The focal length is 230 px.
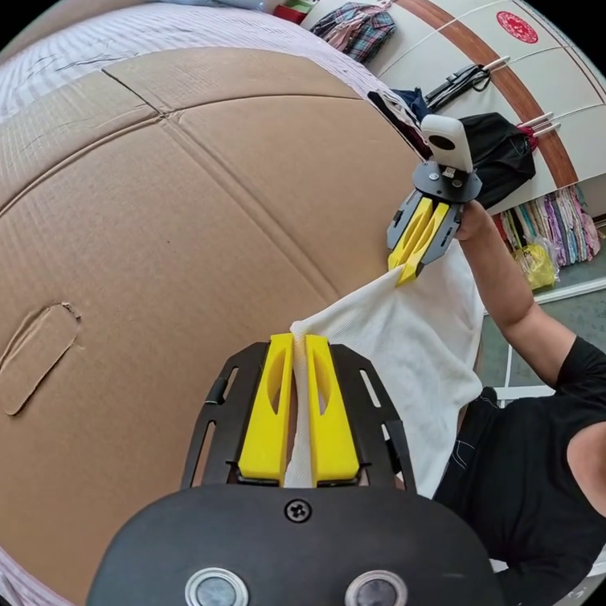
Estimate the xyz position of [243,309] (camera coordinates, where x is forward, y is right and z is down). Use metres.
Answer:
(0.253, -0.068, 0.007)

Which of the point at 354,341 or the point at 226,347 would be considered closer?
the point at 226,347

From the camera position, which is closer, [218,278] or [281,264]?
[218,278]

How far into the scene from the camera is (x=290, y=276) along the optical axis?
0.980 ft

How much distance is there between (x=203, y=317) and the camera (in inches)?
8.97

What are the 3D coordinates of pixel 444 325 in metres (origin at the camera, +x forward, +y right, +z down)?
(0.478, 0.334, 0.043)

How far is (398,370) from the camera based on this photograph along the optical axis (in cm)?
35.2

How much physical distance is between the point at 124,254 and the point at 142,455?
21.2 centimetres

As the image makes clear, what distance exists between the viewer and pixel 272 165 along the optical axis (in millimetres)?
340

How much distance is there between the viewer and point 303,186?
1.184 feet

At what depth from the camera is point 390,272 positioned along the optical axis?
13.91 inches

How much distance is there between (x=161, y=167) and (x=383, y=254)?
1.302 ft

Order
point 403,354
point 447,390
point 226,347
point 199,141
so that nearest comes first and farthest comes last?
point 226,347 → point 199,141 → point 403,354 → point 447,390

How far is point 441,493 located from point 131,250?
865 mm

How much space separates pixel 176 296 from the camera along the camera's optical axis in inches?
8.59

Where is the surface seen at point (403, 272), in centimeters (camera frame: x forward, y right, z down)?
(36.0, 16.8, -5.3)

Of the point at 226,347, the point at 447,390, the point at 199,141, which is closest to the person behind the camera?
the point at 226,347

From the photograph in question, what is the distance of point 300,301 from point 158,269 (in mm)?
177

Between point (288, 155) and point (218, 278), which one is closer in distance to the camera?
point (218, 278)

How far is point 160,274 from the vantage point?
215 mm

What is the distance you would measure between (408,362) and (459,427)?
1.262ft

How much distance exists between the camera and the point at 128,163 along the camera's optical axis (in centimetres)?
21.8

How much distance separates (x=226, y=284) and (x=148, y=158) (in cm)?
22.0
